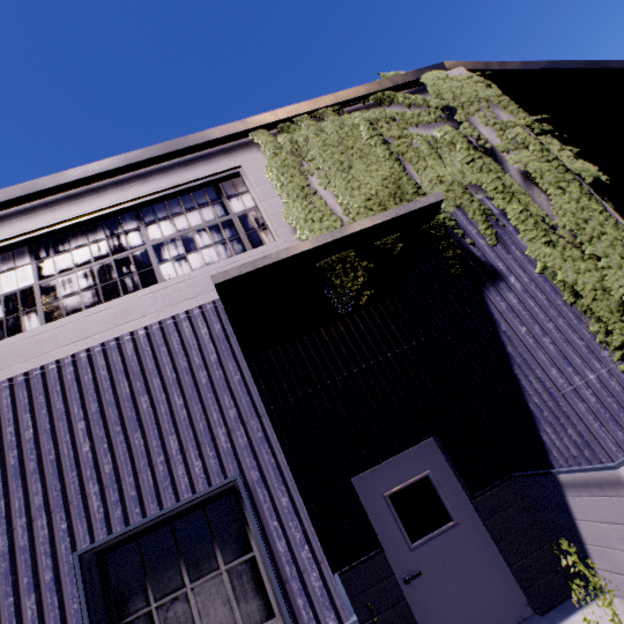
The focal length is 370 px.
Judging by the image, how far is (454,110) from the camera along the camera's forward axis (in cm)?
596

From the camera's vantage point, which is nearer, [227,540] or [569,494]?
[227,540]

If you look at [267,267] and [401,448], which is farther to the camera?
[401,448]

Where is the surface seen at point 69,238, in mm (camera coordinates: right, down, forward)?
(-3316, -1006, 5025)

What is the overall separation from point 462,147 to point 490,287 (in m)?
2.33

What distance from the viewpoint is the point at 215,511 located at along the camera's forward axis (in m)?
3.61

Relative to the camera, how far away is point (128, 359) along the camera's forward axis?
13.5ft

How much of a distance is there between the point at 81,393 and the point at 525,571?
6.08m

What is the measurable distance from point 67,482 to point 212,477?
1.40 metres

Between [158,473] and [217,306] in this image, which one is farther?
[217,306]

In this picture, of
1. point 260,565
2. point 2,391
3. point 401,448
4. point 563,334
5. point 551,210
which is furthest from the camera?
point 401,448

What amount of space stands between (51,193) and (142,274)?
1.90 metres

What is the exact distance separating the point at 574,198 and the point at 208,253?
16.0ft

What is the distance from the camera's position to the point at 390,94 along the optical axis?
6.18 m

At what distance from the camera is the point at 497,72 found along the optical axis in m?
6.52

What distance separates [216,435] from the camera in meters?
3.79

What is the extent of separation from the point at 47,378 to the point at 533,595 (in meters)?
6.63

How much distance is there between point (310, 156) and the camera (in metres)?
5.54

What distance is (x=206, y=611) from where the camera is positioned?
3254mm

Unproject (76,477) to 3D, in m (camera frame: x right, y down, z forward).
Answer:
(-2.31, 1.63, 3.58)

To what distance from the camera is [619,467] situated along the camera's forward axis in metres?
3.70

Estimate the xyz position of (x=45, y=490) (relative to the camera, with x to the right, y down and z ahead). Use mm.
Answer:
(-2583, 1726, 3519)

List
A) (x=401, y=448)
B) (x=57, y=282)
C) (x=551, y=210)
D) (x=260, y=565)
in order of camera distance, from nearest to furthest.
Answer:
(x=260, y=565)
(x=57, y=282)
(x=551, y=210)
(x=401, y=448)
